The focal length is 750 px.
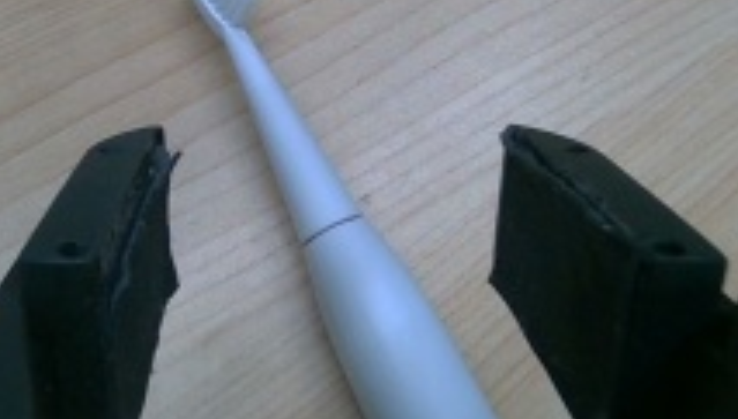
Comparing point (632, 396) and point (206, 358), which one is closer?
point (632, 396)

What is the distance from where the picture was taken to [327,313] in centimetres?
17.1

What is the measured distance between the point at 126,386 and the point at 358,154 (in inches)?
4.85

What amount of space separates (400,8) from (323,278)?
82mm

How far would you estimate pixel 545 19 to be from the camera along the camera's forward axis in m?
0.21

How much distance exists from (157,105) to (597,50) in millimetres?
120

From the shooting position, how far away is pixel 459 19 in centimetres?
20.9

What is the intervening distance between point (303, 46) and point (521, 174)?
0.373 ft

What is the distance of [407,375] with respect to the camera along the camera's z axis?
0.16 metres

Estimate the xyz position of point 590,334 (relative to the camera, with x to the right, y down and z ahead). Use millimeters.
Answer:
(23, 13, 85)

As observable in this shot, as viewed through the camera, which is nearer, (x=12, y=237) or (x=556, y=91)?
(x=12, y=237)

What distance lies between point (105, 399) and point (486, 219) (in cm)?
13.4

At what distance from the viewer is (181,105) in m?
0.19

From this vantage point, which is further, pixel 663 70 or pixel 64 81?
pixel 663 70

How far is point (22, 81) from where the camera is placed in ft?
0.60

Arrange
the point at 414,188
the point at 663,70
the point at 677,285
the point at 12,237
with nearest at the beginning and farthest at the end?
the point at 677,285 < the point at 12,237 < the point at 414,188 < the point at 663,70

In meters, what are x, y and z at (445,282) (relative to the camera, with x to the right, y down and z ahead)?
(0.017, 0.017, 0.188)

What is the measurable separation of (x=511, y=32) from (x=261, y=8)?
0.07 m

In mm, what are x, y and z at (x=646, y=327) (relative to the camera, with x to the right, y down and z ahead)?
(26, 11, 78)

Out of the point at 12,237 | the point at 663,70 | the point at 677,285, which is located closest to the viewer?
the point at 677,285

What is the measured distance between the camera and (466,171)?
197mm

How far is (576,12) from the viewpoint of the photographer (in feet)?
0.71

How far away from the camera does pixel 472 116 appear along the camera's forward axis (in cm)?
20.2
